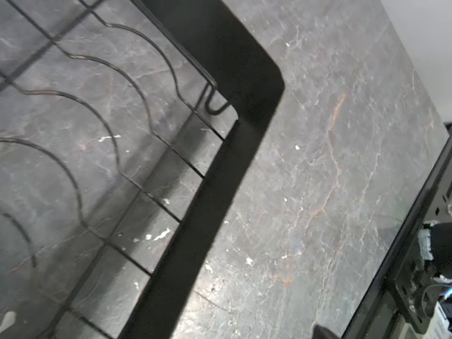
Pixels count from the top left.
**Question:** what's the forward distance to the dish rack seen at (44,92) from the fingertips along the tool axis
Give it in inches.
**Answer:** 4.5

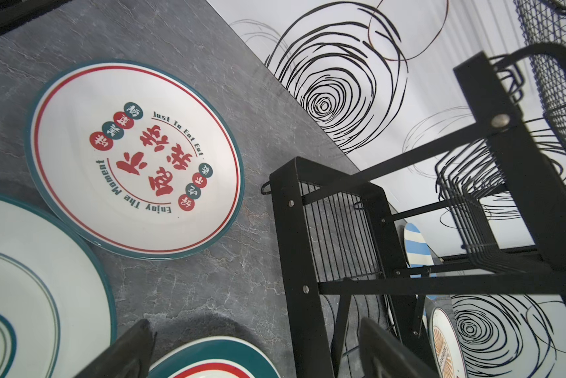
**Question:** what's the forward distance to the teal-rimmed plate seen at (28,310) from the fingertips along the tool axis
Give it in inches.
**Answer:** 1.6

